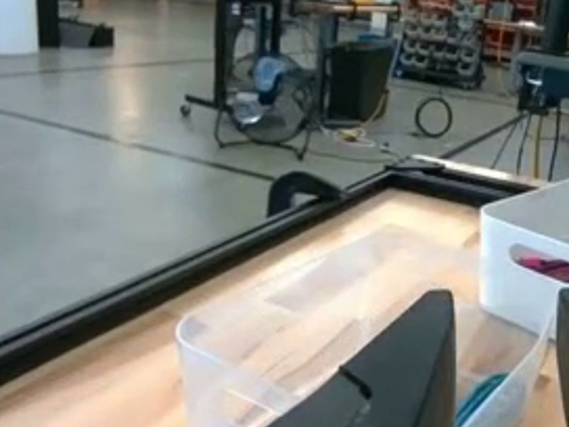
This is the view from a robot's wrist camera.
Q: How far off is the point at (463, 57) from whoever took this picture? Round it.
A: About 412 centimeters
Q: How far off is the point at (17, 59) from whoever took this picture? Round it.
A: About 460 centimeters
Q: How far off is the point at (170, 333) from whoever took this picture? Round it.
A: About 43 centimeters
Q: How far off is the point at (448, 266) from whoever took this picture? Round it.
A: About 50 centimeters
